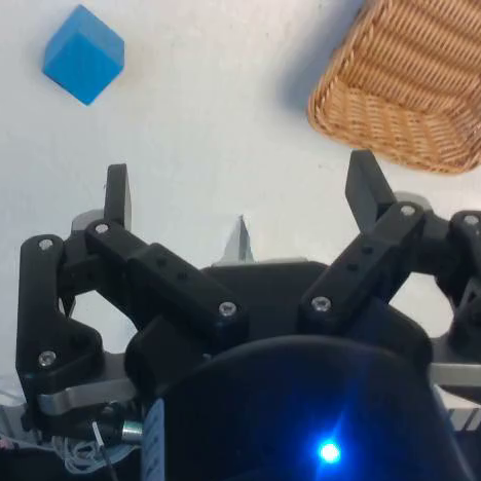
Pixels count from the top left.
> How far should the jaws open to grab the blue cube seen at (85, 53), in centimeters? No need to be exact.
around 7 centimeters
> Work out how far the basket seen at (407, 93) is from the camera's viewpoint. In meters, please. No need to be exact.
around 0.58 meters
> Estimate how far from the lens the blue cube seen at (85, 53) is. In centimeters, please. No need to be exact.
around 51 centimeters
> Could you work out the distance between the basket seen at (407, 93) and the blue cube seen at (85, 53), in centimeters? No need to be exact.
around 30 centimeters
